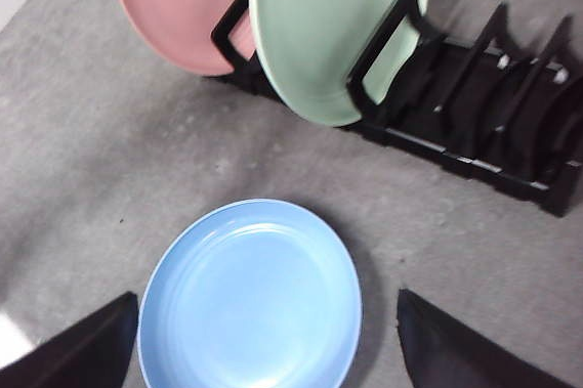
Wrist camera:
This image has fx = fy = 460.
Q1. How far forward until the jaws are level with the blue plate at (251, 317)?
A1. Roughly 0.220 metres.

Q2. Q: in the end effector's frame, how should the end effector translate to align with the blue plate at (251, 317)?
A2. Left: 0.014 metres / down: 0.165 metres.

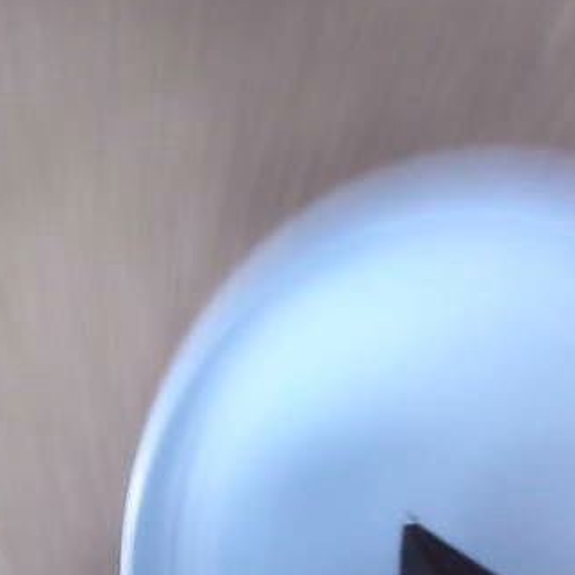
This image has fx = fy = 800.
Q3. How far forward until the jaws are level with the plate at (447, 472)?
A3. Roughly 0.088 metres.

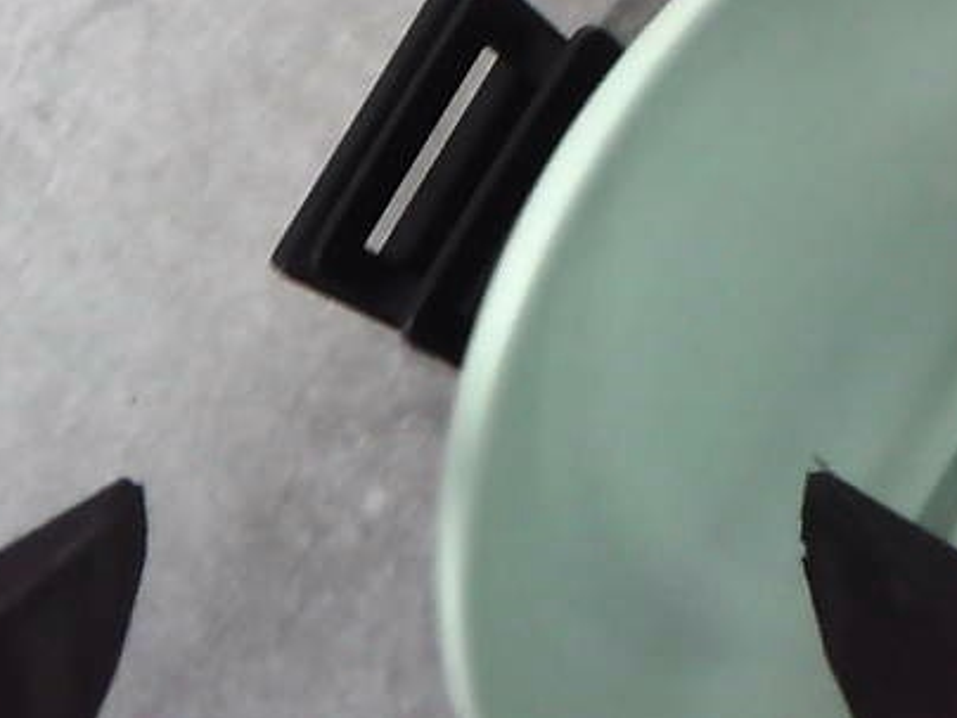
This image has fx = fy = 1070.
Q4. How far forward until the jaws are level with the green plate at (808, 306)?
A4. Roughly 0.076 metres.

